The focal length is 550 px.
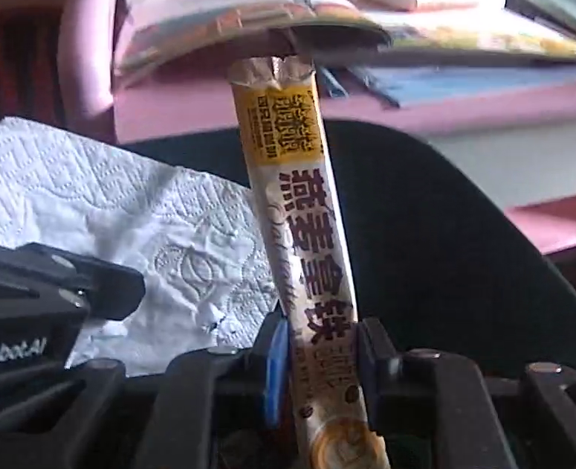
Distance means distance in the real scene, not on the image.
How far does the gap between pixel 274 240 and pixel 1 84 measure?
71.3 cm

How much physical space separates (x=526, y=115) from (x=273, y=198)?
0.28 meters

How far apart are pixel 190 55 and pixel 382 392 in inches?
13.56

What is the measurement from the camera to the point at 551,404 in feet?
0.24

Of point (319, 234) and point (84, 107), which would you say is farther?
point (84, 107)

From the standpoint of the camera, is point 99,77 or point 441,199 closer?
point 441,199

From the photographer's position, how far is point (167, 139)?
0.912 ft

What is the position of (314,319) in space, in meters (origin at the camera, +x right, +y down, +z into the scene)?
(0.006, 0.020, 0.128)

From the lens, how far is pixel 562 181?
1.306ft

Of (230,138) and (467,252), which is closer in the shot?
(467,252)

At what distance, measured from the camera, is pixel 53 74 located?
0.69m

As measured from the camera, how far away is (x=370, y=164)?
29.6 cm

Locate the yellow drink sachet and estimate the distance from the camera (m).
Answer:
[296, 213], 0.126 m

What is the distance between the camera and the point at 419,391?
94mm

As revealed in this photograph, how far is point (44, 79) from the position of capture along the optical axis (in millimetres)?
693

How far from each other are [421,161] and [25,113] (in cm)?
62.1

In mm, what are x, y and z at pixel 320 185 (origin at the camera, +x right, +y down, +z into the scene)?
(7, -11, 125)

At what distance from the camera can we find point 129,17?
1.557ft

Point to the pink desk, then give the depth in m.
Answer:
(484,105), 0.338 m
